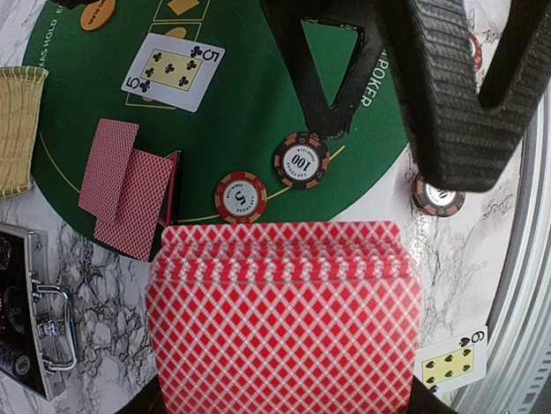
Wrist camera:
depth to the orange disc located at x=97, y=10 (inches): 10
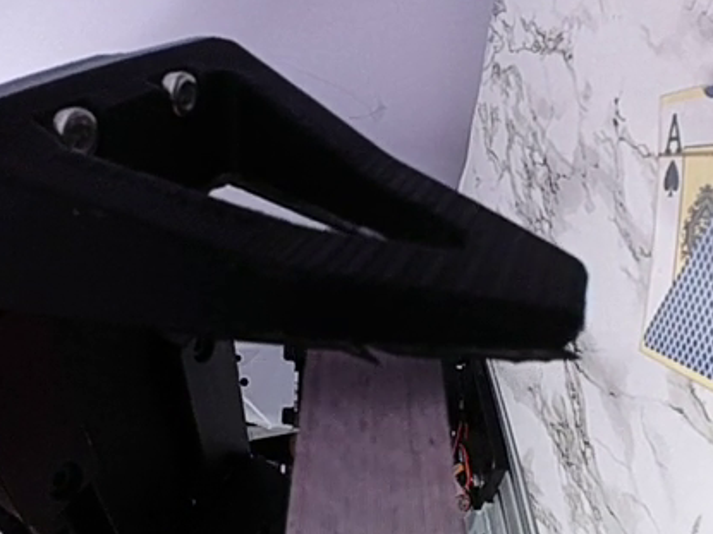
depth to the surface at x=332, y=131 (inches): 3
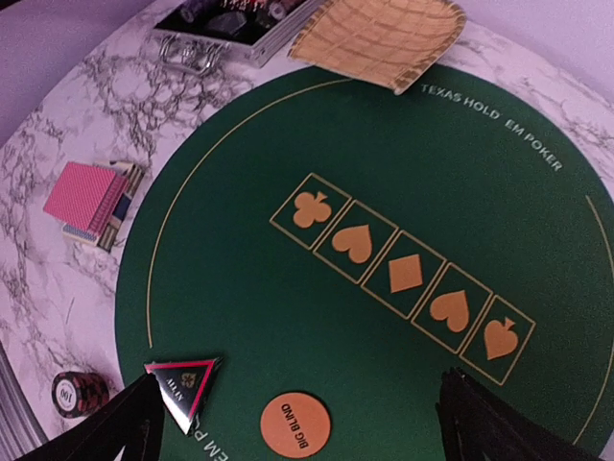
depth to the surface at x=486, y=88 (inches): 12
